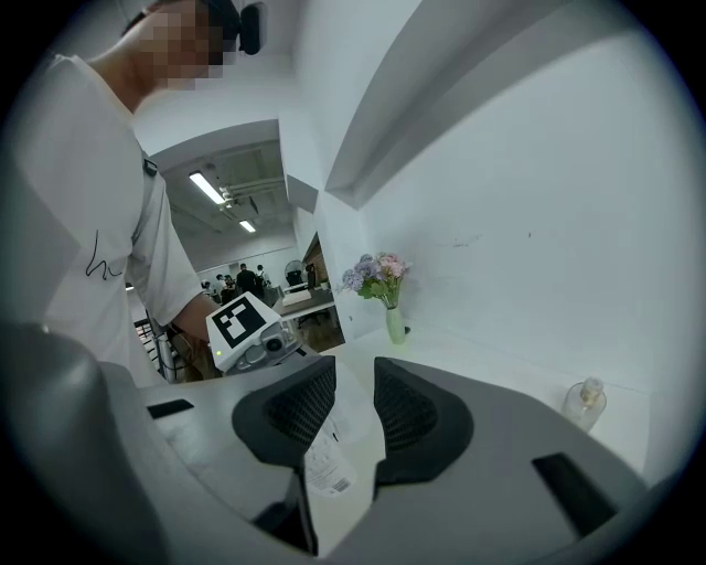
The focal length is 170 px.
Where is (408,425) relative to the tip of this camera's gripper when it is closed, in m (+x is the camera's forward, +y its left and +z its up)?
(-0.042, -0.033, -0.018)

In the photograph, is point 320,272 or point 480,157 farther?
point 320,272

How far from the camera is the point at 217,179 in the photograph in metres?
2.35

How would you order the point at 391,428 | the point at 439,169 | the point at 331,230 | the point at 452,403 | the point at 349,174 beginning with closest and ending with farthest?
the point at 452,403 < the point at 391,428 < the point at 439,169 < the point at 349,174 < the point at 331,230

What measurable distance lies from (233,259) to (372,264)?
535.9cm

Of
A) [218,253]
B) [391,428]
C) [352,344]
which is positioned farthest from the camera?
[218,253]

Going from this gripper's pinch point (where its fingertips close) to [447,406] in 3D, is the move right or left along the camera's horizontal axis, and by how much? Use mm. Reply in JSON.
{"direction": "right", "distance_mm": 42}

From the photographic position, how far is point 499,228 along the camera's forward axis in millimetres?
283

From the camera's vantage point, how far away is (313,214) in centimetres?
120.4

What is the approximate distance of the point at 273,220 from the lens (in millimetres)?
4588

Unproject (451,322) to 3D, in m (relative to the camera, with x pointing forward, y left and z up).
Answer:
(0.476, -0.308, -0.137)

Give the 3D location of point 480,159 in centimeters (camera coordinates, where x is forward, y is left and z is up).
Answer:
(26.3, -27.3, 26.1)

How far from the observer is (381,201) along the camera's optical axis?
67.4 cm

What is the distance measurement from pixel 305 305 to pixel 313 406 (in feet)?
5.62

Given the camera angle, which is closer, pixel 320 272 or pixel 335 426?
pixel 335 426

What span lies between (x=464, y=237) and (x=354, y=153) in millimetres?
530

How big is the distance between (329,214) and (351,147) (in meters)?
0.39

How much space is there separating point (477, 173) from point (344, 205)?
28.05 inches

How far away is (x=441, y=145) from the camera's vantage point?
332mm

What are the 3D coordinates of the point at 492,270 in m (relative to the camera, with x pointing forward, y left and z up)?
(0.321, -0.319, 0.020)

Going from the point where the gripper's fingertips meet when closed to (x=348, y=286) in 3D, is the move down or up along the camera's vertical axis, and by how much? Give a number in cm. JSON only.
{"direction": "up", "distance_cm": 3.4}

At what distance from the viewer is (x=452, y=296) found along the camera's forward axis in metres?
0.45

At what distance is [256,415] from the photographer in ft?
0.16

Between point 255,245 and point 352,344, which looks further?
point 255,245

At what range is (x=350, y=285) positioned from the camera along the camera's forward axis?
44.9 cm

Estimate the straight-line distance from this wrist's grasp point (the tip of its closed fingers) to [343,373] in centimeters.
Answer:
42.0

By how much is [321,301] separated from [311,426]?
1.67 m
